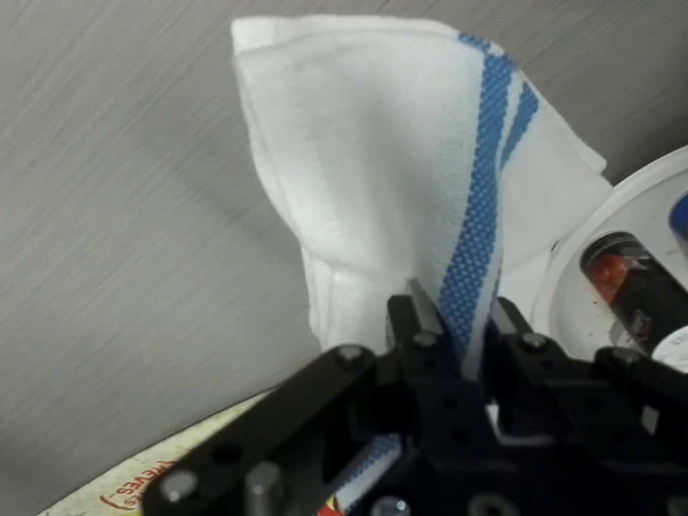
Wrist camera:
closest between point (39, 61) and point (41, 429)	point (39, 61)
point (527, 108) camera range (centimetres)	14.7
depth diff point (626, 138) - point (346, 47) (centimetres)	16.9
point (666, 69) camera depth (centimetres)	29.0
viewer distance to point (104, 190) (centimetres)	31.3
3D distance between point (41, 429) and point (666, 69) (centimetres)	51.6
